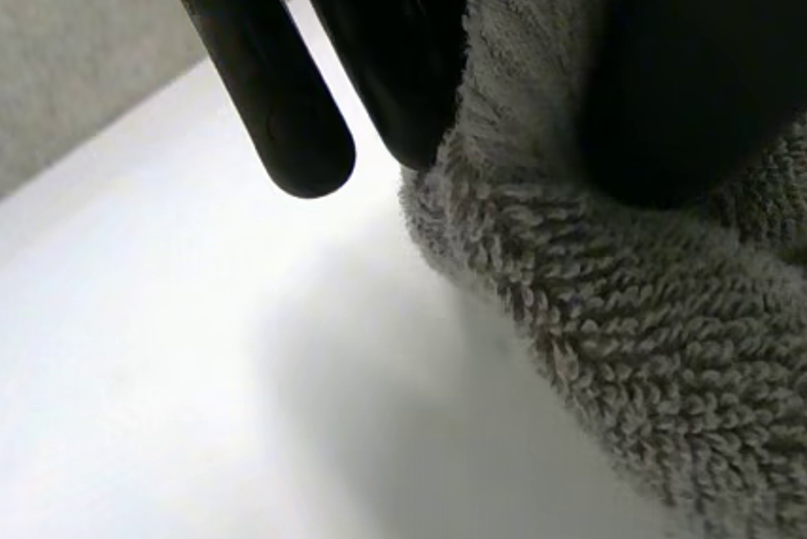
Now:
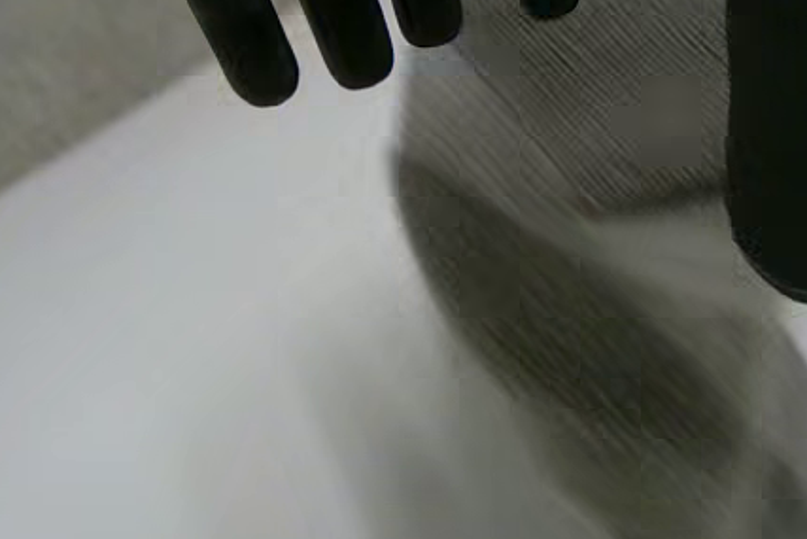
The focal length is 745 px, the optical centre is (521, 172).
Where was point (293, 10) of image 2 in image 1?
[202, 55]
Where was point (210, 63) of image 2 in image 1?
[108, 124]
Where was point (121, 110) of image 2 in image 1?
[1, 189]
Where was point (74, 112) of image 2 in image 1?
out of view
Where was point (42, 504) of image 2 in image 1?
out of view
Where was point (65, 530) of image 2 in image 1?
out of view
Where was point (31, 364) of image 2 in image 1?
out of view
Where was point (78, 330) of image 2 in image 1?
out of view
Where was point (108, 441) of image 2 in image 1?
out of view
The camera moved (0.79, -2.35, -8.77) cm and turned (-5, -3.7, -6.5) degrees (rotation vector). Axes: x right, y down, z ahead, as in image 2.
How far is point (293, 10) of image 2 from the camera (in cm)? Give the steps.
In image 1: (202, 55)
Lens distortion: small
Without the rotation = (202, 55) rotated by (5, 3.7, 6.5) degrees = (271, -42)
Disparity in y = -42 − 10 = -52 px
Pixels from centre = -42 − 172 = -214 px
Depth = (focal length × move down − pixels from centre × move ahead) ÷ disparity = (745 × (-2.35) − (-214) × (-8.77)) ÷ (-52) = (-1750.75 − 1876.78) ÷ (-52) = -3627.53 ÷ (-52) = 69.8 cm
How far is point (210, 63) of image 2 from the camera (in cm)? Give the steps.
In image 1: (108, 124)
Lens distortion: small
Without the rotation = (108, 124) rotated by (5, 3.7, 6.5) degrees = (176, 18)
Disparity in y = 18 − 63 = -45 px
Pixels from centre = 18 − 172 = -154 px
Depth = (focal length × move down − pixels from centre × move ahead) ÷ disparity = (745 × (-2.35) − (-154) × (-8.77)) ÷ (-45) = (-1750.75 − 1350.58) ÷ (-45) = -3101.33 ÷ (-45) = 68.9 cm
